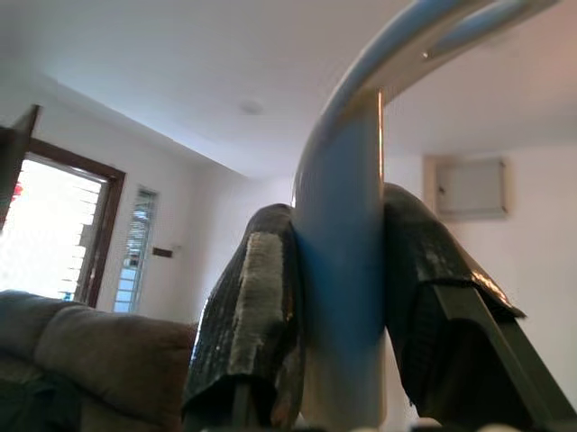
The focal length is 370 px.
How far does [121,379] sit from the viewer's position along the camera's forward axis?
81.5 cm

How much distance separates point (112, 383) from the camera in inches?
31.78

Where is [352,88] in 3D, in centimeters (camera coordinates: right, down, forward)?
(1.2, -2.3, 6.8)

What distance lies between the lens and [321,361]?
0.082 m

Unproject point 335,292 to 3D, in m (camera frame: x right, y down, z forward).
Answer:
(0.010, 0.017, 0.077)

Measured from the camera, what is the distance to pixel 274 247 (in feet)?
0.217

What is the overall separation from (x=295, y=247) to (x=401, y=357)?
0.094ft

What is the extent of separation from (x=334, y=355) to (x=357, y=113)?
5.2 centimetres

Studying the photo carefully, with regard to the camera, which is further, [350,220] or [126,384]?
[126,384]

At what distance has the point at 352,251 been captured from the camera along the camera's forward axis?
2.92 inches

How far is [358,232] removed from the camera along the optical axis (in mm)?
73

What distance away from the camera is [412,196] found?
0.076 meters

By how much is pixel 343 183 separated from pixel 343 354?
37 mm

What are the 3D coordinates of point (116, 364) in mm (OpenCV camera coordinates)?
(-386, 342, 817)

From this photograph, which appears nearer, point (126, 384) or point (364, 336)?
point (364, 336)

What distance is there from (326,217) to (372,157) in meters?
0.015

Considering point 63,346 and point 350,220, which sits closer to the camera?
point 350,220

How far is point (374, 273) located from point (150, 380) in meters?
0.889

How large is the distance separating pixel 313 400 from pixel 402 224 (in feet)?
0.156

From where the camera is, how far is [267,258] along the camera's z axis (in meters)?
0.063

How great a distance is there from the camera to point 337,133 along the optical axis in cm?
7.0
